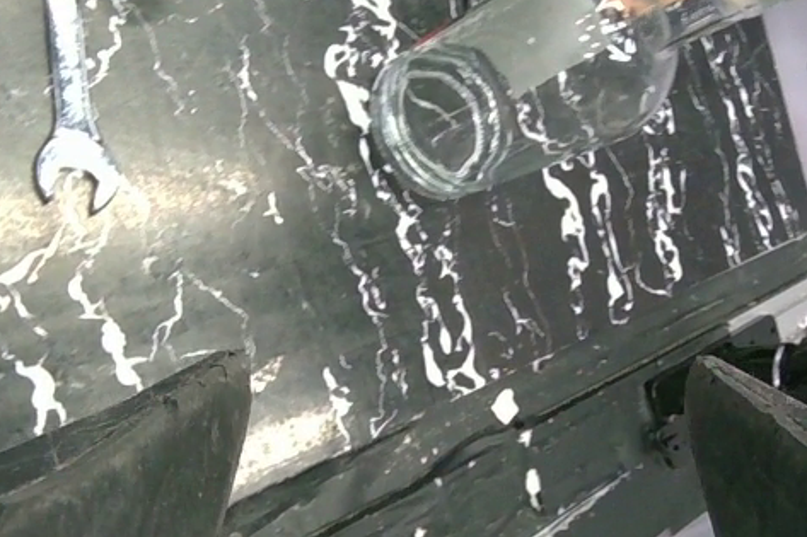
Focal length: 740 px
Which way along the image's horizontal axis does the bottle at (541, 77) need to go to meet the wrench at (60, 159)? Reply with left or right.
Left.
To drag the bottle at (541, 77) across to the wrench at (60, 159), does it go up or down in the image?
Down.
